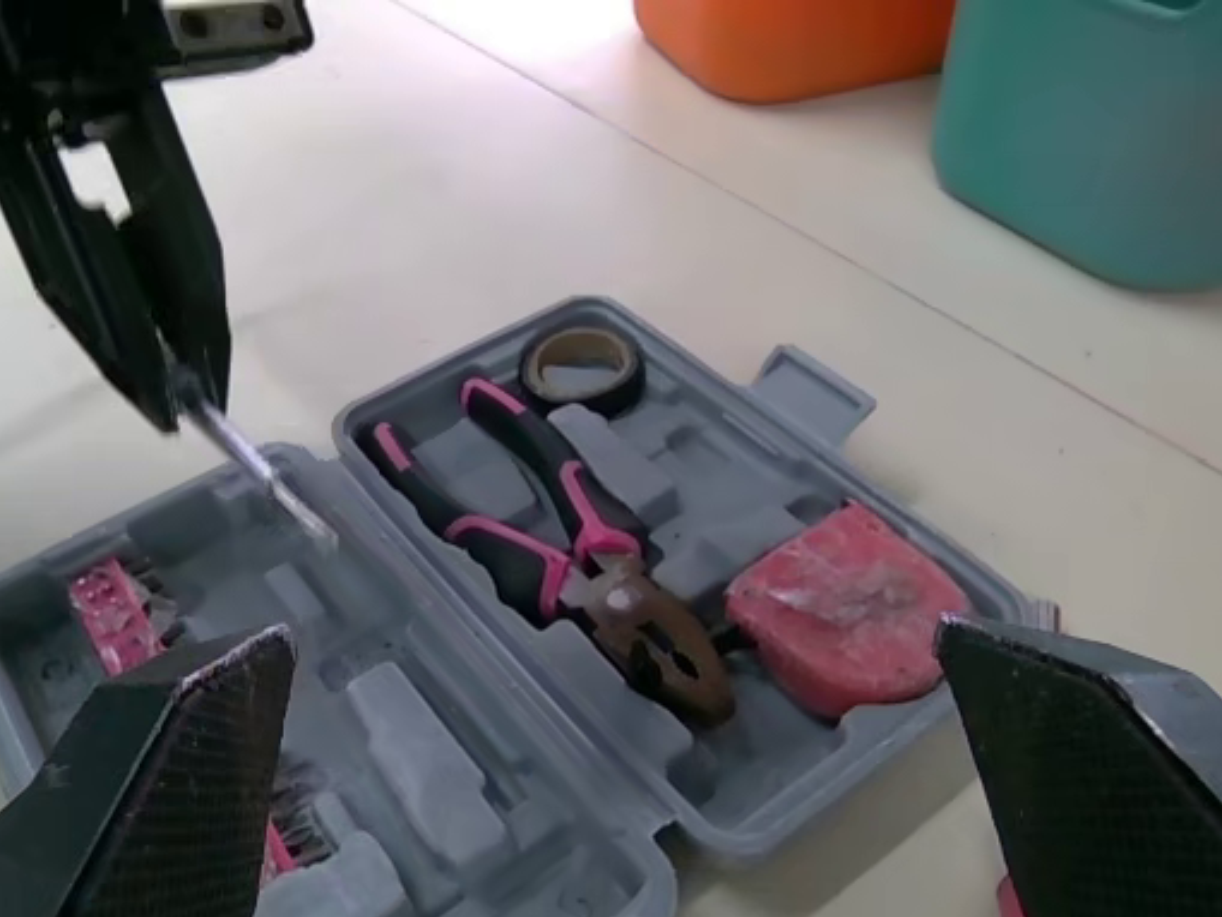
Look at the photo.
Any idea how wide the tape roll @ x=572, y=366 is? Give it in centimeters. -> Around 4 centimeters
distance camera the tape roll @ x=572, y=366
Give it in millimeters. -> Around 344 millimeters
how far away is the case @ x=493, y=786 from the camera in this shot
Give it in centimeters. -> Around 24 centimeters
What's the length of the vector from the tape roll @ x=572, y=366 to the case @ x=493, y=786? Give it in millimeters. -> Around 169 millimeters
